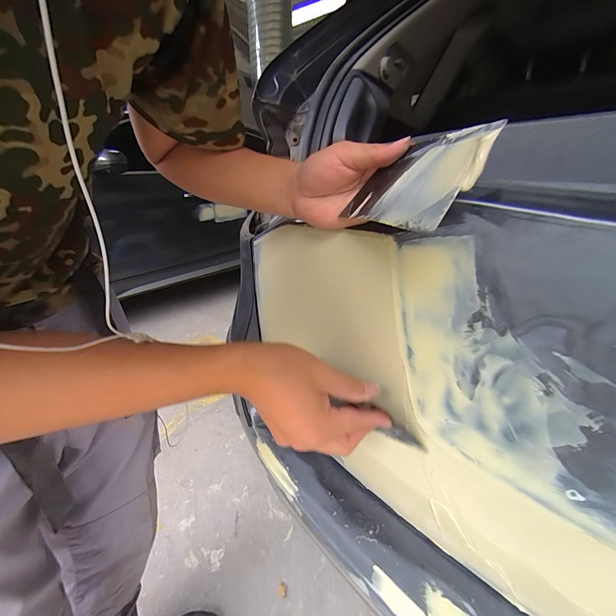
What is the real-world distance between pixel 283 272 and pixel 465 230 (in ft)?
0.749

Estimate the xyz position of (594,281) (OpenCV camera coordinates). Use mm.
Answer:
(197, -18, 203)

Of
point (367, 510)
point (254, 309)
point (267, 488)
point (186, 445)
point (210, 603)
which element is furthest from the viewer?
point (186, 445)

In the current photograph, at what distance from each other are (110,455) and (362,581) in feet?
1.275

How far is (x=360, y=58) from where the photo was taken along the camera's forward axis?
0.508 metres

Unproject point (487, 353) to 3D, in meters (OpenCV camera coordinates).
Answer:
(0.151, 0.038, 0.248)

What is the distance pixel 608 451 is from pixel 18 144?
446mm

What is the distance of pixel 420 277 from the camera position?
25.7 centimetres

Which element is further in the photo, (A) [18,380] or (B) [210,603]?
(B) [210,603]

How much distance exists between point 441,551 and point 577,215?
0.364 metres

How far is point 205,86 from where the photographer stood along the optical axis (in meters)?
0.293

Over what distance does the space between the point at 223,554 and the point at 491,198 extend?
1.052 metres

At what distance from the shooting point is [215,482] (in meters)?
1.025

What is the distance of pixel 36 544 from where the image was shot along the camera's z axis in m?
0.329

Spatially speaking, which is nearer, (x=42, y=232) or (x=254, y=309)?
(x=42, y=232)

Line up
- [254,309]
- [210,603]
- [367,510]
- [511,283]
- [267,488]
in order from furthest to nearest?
1. [267,488]
2. [210,603]
3. [254,309]
4. [367,510]
5. [511,283]

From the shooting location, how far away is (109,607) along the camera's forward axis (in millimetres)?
530

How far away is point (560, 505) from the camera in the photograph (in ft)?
0.728

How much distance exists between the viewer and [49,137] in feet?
0.654

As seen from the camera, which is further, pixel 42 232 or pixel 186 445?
pixel 186 445

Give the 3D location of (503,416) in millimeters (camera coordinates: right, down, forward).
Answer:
(163, 91, 246)

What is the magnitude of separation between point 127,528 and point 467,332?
63.3cm

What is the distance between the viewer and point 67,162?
0.219 meters
